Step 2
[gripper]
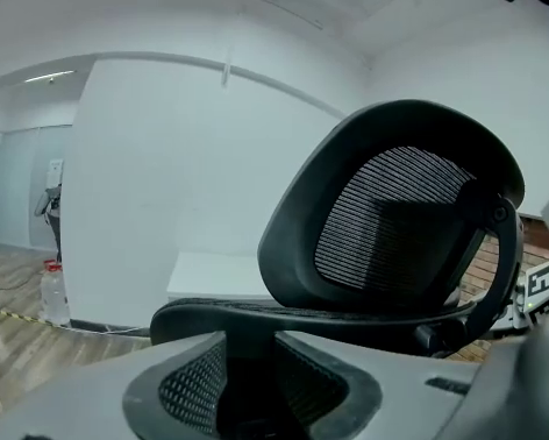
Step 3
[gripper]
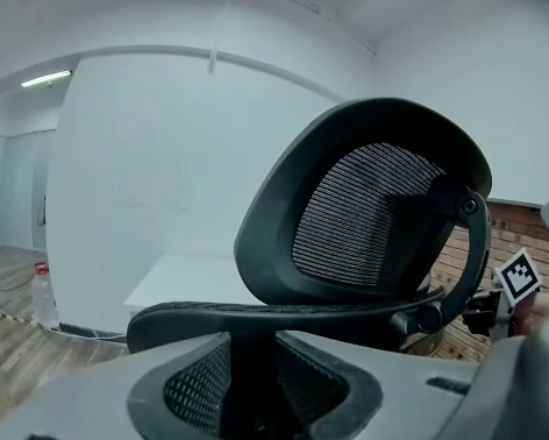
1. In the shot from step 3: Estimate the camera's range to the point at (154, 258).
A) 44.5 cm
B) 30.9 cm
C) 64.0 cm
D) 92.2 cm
D
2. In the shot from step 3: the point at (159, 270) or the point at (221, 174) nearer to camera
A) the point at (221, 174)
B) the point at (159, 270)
B
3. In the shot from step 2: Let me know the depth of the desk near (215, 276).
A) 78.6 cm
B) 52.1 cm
A
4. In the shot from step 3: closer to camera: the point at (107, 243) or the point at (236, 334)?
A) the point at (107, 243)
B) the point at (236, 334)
B
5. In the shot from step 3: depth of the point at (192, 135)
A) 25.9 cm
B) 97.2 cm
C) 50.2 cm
B
